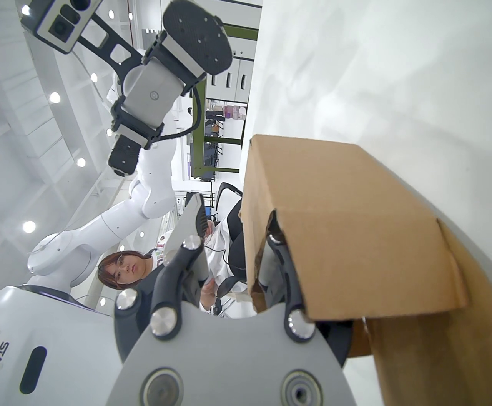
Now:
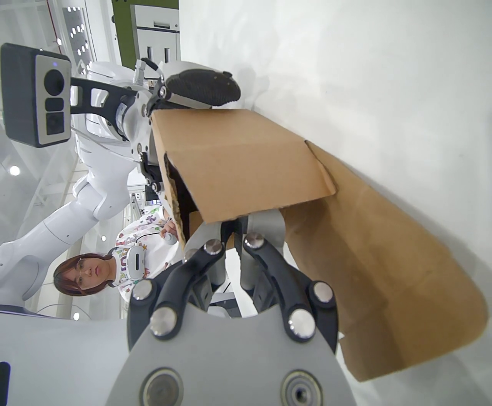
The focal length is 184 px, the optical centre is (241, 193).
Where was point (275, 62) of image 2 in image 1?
[392, 115]
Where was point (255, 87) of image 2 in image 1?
[354, 133]
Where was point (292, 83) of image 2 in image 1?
[416, 143]
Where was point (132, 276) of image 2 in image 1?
hidden
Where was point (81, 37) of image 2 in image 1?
hidden
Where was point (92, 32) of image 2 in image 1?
hidden
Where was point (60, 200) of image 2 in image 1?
[114, 193]
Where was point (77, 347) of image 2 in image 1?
[107, 347]
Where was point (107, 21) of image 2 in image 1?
hidden
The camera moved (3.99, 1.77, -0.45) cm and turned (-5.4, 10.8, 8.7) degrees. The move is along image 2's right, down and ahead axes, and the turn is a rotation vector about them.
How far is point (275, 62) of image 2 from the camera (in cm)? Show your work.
In image 1: (392, 115)
Lens distortion: too large to triangulate
Depth ~ 12.0 cm
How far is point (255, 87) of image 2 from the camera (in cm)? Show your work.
In image 1: (354, 133)
Lens distortion: small
Without the rotation = (354, 133) rotated by (5.4, -10.8, -8.7) degrees = (303, 106)
Shift in x = 303 - 255 = 48 px
Pixels from centre = 303 - 241 = 62 px
Depth = (focal length * move right - pixels from centre * move ahead) / shift = (184 * 3.99 - 62 * (-0.45)) / 48 = (734.16 - (-27.9)) / 48 = 762.06 / 48 = 15.9 cm
